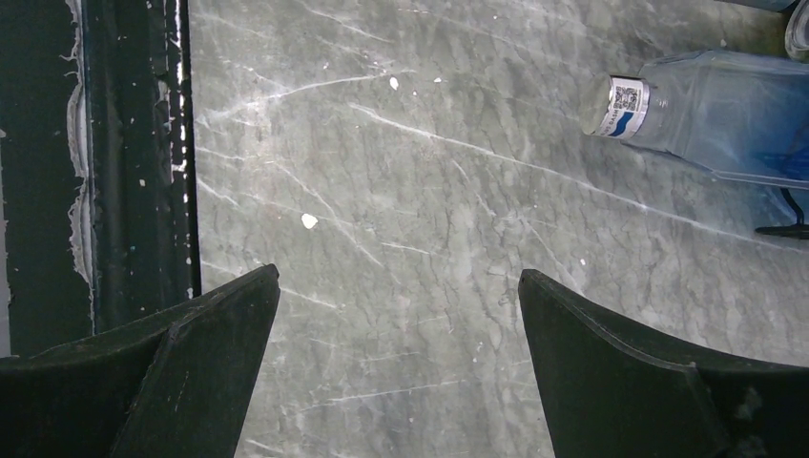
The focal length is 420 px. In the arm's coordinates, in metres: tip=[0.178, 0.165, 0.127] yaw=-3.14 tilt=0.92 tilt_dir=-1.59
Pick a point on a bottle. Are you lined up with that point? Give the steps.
Bottle: at (712, 107)
Going straight down, the gripper lands at: (399, 264)
Error right in the picture ~ 0.148 m
Error up in the picture ~ 0.078 m
Picture right, in the arm's axes = (cos(yaw), sin(yaw)) = (cos(-3.14), sin(-3.14)) = (-1.000, -0.002)
Picture up, in the arm's axes = (-sin(yaw), cos(yaw)) = (0.002, -1.000)
Move = error right * picture right + error up * picture up = 0.148 * (-1.000, -0.002) + 0.078 * (0.002, -1.000) = (-0.148, -0.078) m
Target = tip + move = (0.178, 0.165) + (-0.148, -0.078) = (0.030, 0.087) m
Distance to move = sqrt((-0.148)**2 + (-0.078)**2) = 0.167 m
Lined up (within 0.02 m)? 0.167 >= 0.02, so no
